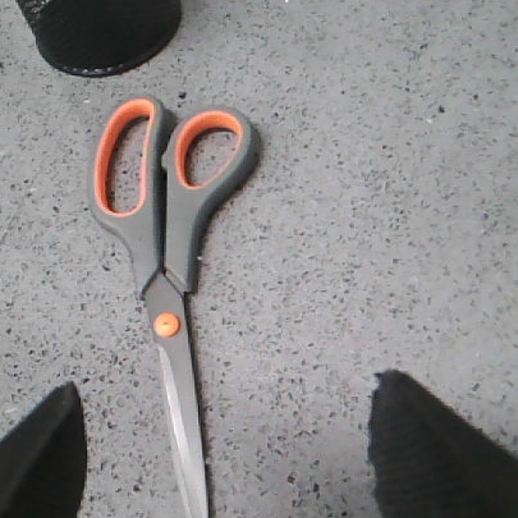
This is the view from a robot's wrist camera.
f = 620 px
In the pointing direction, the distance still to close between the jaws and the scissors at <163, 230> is 0.160 m.
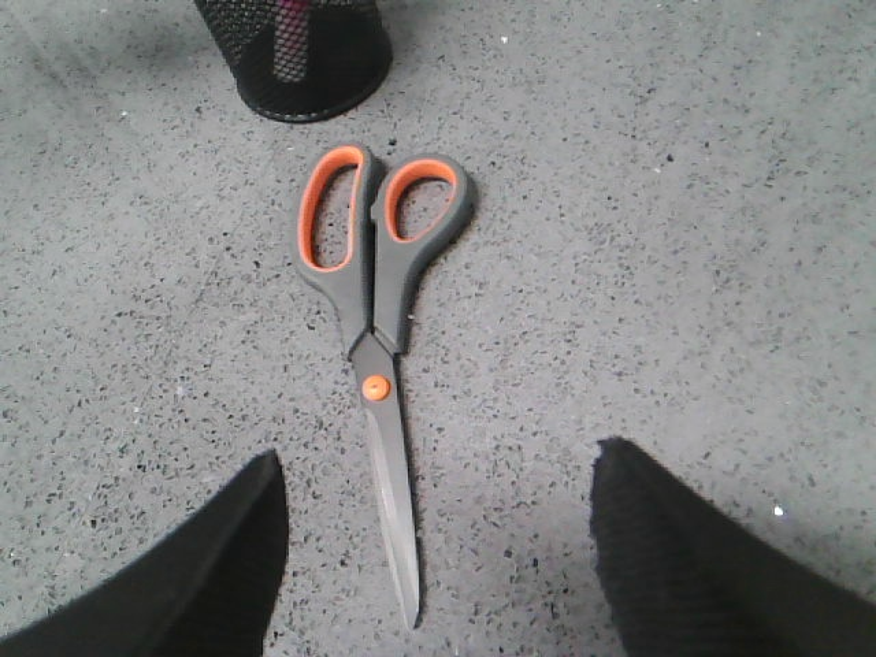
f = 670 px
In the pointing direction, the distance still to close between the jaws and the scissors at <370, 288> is 0.158 m.
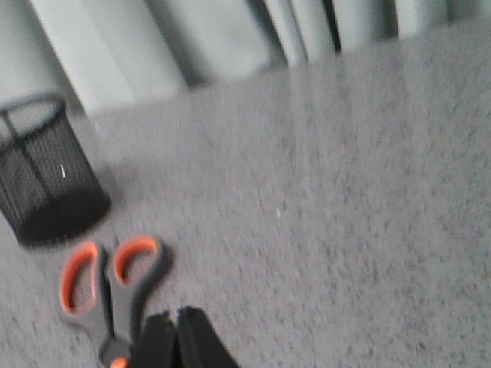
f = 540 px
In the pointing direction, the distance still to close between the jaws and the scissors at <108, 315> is 0.181 m.
